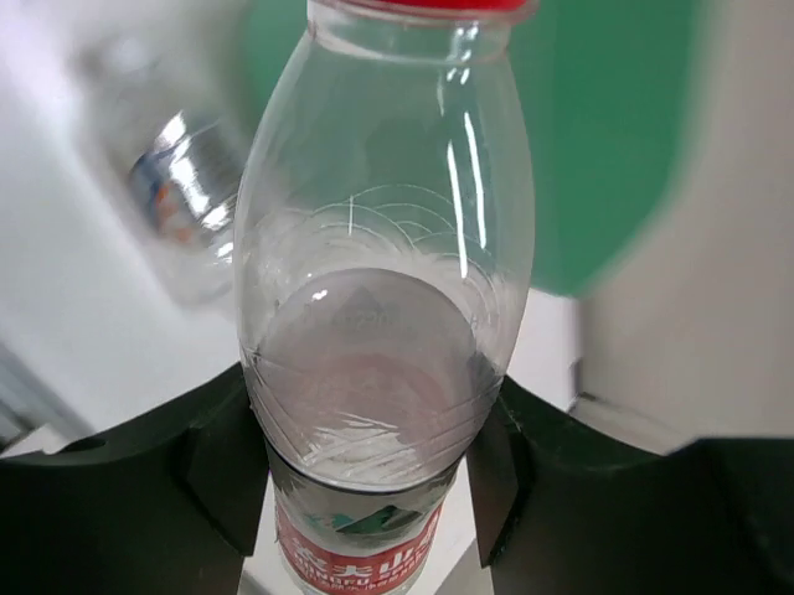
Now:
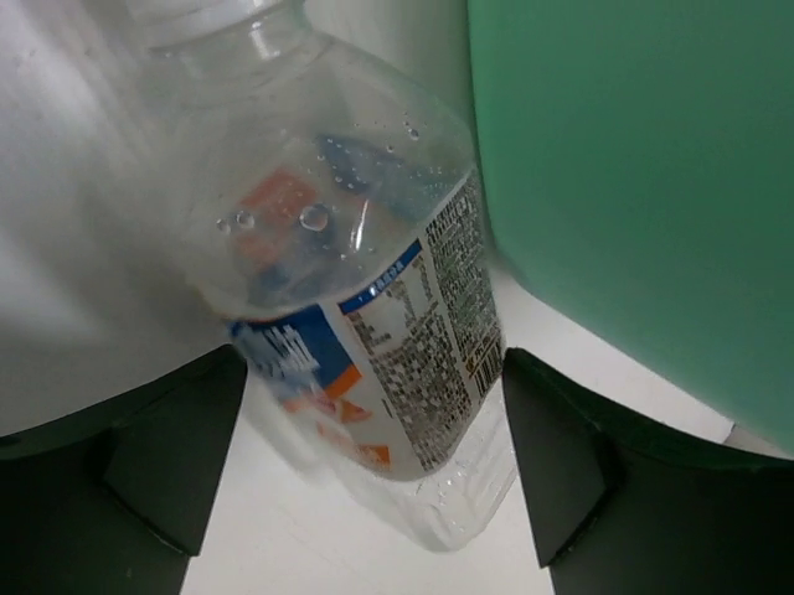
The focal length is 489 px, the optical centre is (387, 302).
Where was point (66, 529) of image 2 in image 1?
on the gripper
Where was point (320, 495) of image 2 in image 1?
[193, 318]
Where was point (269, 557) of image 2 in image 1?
[164, 354]
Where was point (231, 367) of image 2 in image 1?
on the gripper
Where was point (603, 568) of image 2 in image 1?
on the gripper
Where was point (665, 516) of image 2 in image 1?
on the gripper
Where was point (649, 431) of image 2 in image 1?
on the gripper
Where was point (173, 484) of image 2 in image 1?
on the gripper
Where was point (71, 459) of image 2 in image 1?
on the gripper
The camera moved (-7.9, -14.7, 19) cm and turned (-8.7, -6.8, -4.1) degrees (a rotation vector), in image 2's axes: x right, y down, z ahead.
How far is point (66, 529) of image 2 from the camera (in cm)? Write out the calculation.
Match in image 1: it moves with the camera, so can't triangulate
Depth ≈ 7.1 cm
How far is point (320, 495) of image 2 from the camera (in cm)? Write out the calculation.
Match in image 1: (193, 318)
Lens distortion: small
Without the rotation = (193, 318) rotated by (8.7, 6.8, 4.1) degrees = (258, 233)
Shift in y = 233 - 495 = -262 px
Pixels from centre = 233 - 302 = -69 px
Depth = (focal length × move down - pixels from centre × move ahead) / shift = (489 × (-14.7) - (-69) × 19) / (-262) = (-7188.3 - (-1311)) / (-262) = -5877.3 / (-262) = 22.4 cm
